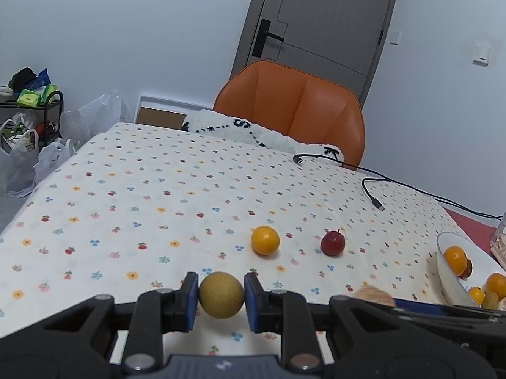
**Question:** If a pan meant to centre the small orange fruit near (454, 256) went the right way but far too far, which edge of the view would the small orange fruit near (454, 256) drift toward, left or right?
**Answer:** left

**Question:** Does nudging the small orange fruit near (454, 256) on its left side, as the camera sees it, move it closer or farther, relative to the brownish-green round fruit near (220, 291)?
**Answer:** farther

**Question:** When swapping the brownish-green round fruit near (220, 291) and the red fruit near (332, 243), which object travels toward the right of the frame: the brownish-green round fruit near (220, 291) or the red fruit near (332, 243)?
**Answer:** the brownish-green round fruit

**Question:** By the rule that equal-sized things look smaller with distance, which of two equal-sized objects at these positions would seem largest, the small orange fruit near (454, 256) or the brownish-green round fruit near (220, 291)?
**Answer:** the brownish-green round fruit

